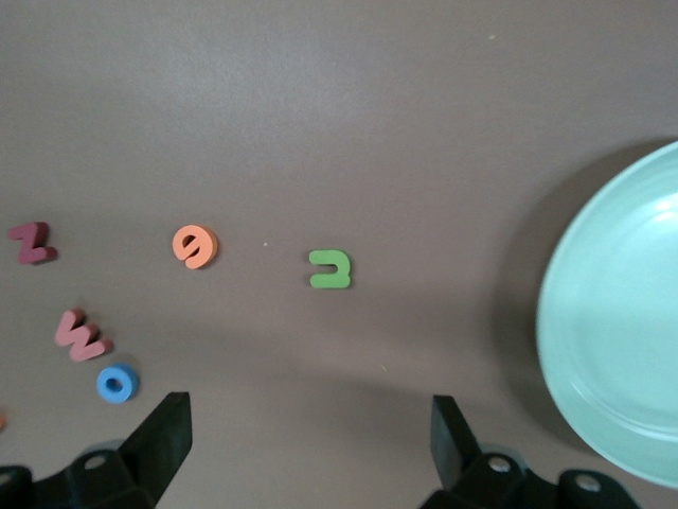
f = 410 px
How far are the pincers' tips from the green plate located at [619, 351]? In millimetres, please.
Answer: 190
